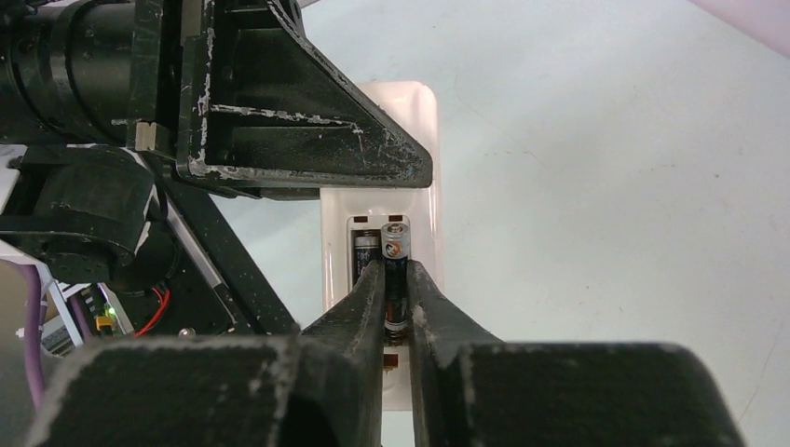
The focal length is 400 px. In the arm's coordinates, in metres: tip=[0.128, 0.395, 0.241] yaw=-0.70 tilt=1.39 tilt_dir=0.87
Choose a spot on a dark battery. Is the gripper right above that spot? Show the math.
Dark battery: pixel (366, 237)
Where the gripper would land: (396, 271)
Offset right in the picture ~ -0.012 m
Offset up in the picture ~ 0.011 m
Picture right, in the arm's axes = (cos(yaw), sin(yaw)) = (cos(-0.70), sin(-0.70)) = (0.765, -0.644)
Picture up, in the arm's axes = (-sin(yaw), cos(yaw)) = (0.644, 0.765)
Move = offset right * picture right + offset up * picture up = -0.012 * (0.765, -0.644) + 0.011 * (0.644, 0.765) = (-0.002, 0.016) m
Goal = tip + move = (0.128, 0.395) + (-0.002, 0.016) = (0.126, 0.411) m
Distance to move = sqrt((-0.002)**2 + 0.016**2) = 0.016 m
Lined up (within 0.02 m)? 0.016 < 0.02, so yes
